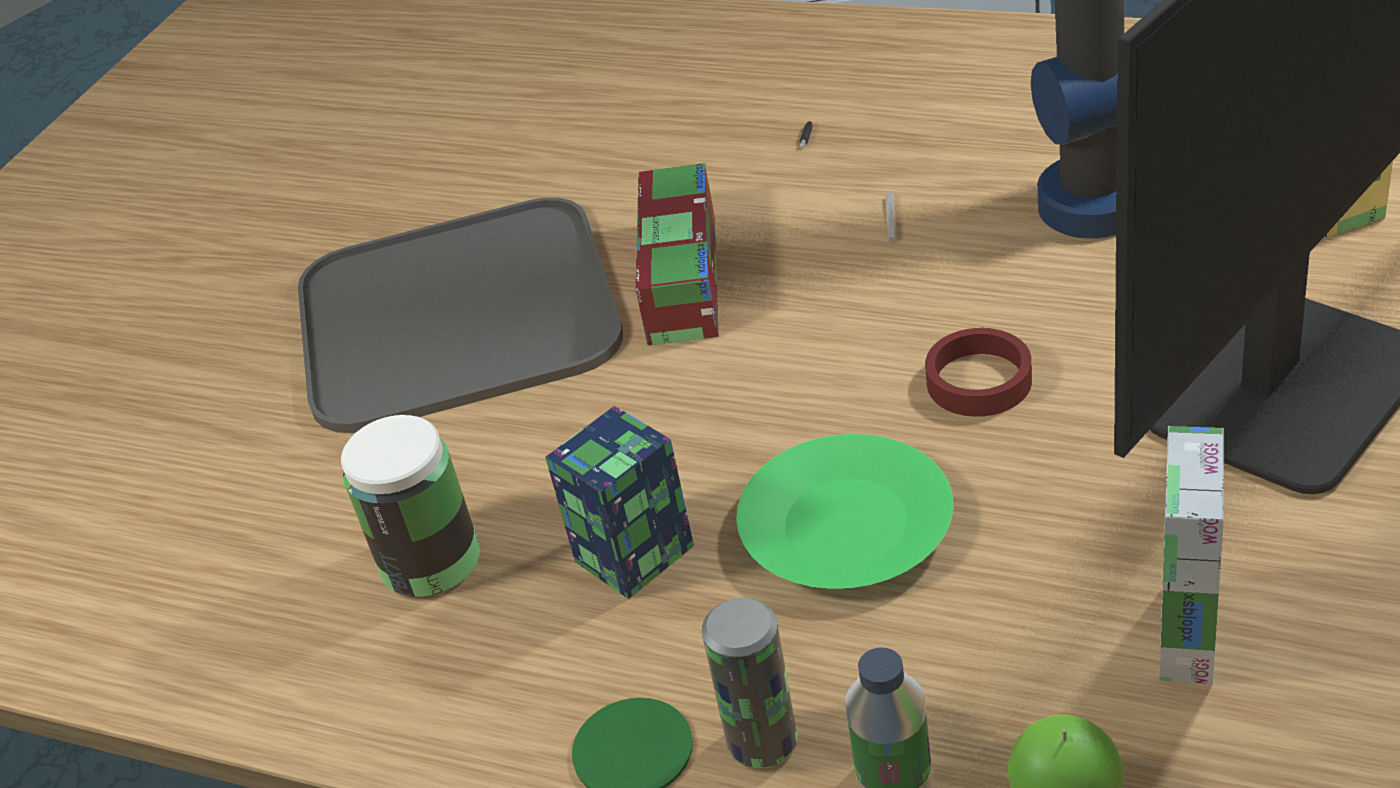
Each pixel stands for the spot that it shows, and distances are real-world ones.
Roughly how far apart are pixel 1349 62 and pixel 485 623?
2.638 feet

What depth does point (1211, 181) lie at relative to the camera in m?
1.195

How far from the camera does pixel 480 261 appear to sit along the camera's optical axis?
1805 millimetres

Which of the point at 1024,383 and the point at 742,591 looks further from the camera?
the point at 1024,383

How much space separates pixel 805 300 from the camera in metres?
1.680

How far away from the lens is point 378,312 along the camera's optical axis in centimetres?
176.4

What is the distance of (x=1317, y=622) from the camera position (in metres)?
1.297

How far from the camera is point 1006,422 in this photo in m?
1.510

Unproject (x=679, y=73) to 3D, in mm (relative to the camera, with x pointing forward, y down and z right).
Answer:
(2038, -376, -24)

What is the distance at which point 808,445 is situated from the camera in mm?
1496

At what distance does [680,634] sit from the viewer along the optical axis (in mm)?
1382

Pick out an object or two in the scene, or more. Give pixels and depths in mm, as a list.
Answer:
- jar (410, 505): 1382 mm

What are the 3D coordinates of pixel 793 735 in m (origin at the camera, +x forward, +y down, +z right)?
(1.268, 0.249, 0.068)

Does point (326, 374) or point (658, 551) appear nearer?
point (658, 551)

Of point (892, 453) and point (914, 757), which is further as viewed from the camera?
point (892, 453)

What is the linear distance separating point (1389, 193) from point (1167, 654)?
0.649 meters

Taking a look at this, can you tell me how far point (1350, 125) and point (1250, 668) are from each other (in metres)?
0.433

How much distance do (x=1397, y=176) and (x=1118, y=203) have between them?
0.712 m
